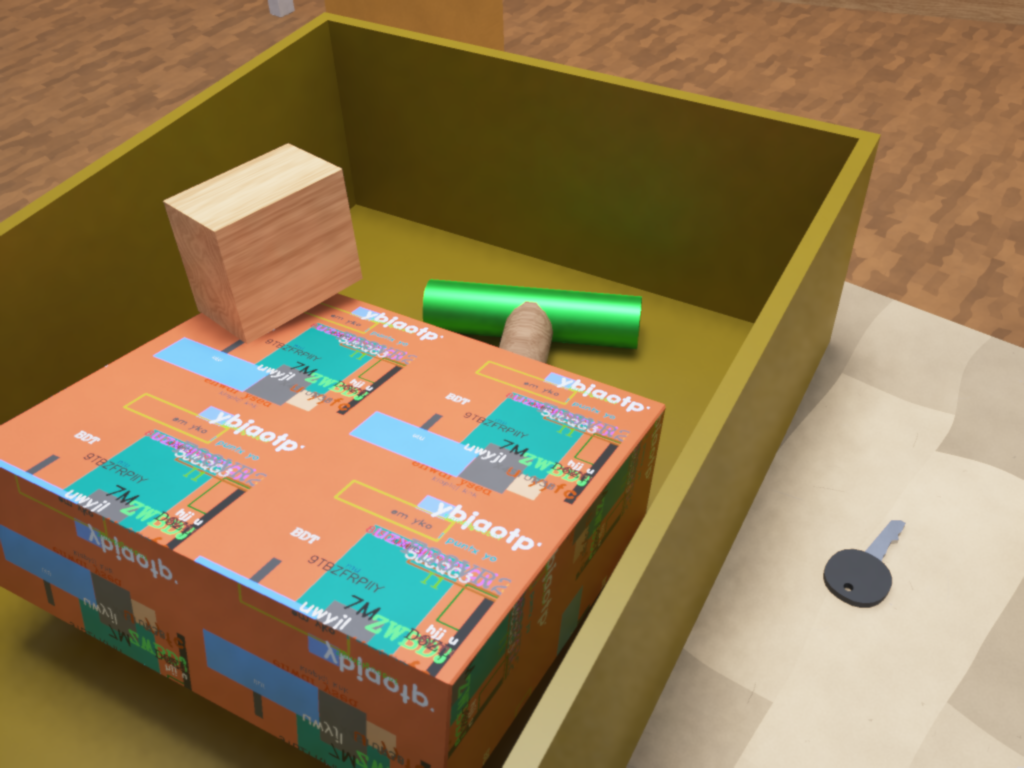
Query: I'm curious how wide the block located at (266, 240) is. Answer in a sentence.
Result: I'd say 0.072 m.
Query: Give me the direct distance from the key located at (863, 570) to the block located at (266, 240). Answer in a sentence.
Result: That's roughly 0.277 m.
